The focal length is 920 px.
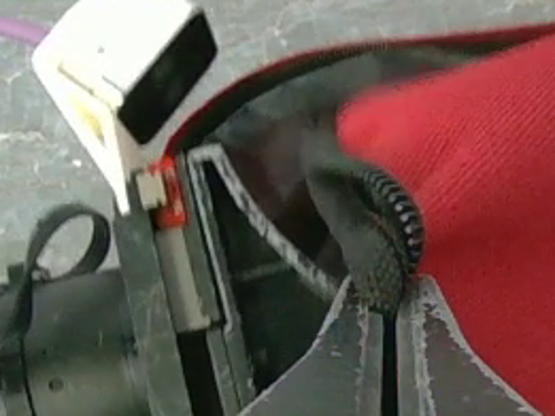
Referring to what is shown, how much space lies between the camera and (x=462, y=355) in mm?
105

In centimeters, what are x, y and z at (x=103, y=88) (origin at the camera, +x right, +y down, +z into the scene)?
(-4.8, -3.4, 27.1)

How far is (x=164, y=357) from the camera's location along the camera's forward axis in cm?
24.4

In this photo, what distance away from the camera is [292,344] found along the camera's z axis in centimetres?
26.5

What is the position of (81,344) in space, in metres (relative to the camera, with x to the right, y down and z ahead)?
(-0.052, 0.037, 0.259)

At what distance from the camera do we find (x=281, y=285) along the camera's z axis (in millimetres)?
267

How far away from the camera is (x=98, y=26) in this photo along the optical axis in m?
0.284

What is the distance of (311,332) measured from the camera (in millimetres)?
266

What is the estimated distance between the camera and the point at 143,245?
253 mm

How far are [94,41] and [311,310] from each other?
10.2 centimetres

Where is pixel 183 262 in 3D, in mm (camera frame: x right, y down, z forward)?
(-24, 15, 255)

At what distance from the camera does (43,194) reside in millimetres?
534

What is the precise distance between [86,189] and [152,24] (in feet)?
0.829

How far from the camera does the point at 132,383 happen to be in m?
0.256
